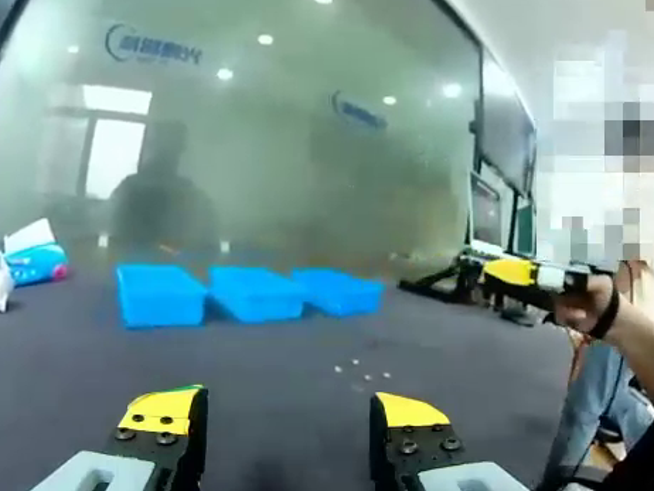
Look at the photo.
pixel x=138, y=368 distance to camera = 23.0 cm
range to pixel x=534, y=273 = 26.3 cm
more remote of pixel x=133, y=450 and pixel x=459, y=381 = pixel x=459, y=381
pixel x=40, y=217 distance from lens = 40.0 cm
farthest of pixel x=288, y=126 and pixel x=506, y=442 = pixel x=288, y=126
